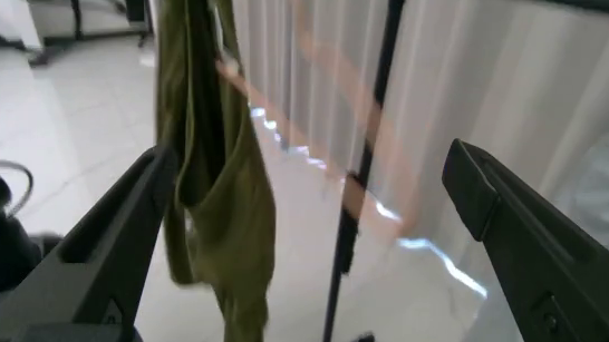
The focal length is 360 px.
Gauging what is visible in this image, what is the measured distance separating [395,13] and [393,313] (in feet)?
3.691

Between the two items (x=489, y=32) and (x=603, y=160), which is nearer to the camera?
(x=603, y=160)

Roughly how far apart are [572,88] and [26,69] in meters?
3.739

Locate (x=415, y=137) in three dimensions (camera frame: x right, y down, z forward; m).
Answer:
(0.431, -0.132, 1.426)

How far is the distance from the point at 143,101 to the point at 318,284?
6.310 feet

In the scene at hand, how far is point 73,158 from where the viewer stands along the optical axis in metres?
1.929

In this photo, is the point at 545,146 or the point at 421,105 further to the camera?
the point at 421,105

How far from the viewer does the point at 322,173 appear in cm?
202.7

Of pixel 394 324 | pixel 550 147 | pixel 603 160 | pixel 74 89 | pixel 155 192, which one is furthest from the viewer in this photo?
pixel 74 89

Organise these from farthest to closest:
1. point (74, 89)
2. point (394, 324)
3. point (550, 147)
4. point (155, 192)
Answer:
point (74, 89) → point (394, 324) → point (550, 147) → point (155, 192)

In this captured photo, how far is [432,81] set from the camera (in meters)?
1.277

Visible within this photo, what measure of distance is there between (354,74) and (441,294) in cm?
96.7

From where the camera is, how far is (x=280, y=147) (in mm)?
2219

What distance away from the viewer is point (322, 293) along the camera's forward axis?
1.392 m

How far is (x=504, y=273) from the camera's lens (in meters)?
0.120

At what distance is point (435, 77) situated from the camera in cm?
125.5

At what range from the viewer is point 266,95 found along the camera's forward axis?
230.4 centimetres

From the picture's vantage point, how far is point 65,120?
2.263 meters

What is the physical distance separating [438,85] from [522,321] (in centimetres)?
123.0

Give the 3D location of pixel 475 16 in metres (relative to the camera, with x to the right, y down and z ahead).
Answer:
(0.506, -0.460, 1.074)

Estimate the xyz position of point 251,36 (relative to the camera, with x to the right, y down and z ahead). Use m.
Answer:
(-0.331, -0.849, 2.226)

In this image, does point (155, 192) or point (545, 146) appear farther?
point (545, 146)

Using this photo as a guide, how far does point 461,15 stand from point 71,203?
5.799 feet
